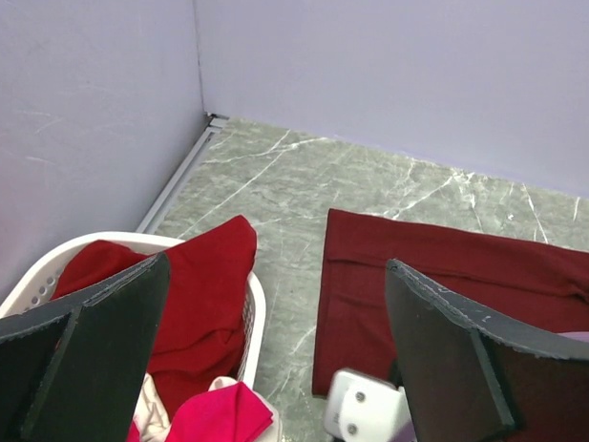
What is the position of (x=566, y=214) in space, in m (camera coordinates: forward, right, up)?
(0.603, 0.441, 0.011)

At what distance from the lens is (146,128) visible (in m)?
0.520

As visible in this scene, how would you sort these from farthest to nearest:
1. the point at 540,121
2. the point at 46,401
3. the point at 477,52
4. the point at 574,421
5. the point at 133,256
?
the point at 540,121 → the point at 477,52 → the point at 133,256 → the point at 46,401 → the point at 574,421

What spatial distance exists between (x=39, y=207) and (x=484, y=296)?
0.528 metres

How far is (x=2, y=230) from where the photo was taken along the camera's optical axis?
0.328 m

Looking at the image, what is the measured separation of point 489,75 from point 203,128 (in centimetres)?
49.2

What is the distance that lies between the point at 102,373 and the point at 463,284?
1.601 ft

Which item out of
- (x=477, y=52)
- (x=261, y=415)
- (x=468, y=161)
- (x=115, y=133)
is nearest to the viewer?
(x=261, y=415)

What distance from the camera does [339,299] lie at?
0.468m

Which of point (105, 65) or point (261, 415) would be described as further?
point (105, 65)

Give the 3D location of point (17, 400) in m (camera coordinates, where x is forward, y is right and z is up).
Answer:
(0.068, -0.051, -0.033)

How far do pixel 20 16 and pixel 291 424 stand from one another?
436mm

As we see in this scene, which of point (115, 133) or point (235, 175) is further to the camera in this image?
point (235, 175)

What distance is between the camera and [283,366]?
411mm

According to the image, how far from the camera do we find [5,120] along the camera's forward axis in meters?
0.305

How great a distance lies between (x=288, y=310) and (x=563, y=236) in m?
0.444

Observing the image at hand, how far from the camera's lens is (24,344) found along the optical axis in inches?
2.72

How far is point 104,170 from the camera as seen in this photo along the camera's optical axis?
44.9 centimetres

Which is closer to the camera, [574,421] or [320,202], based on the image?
[574,421]

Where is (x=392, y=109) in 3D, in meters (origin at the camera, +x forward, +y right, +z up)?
(0.608, 0.160, 0.181)

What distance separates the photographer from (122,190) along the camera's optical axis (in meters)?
0.497

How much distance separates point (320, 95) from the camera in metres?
0.624

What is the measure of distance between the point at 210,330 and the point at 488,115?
0.513m
